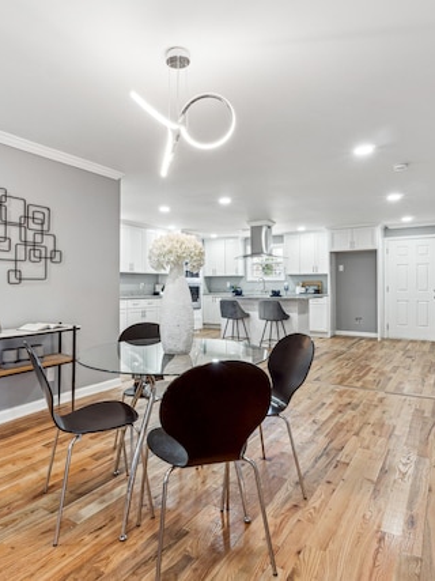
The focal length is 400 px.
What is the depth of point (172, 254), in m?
2.330
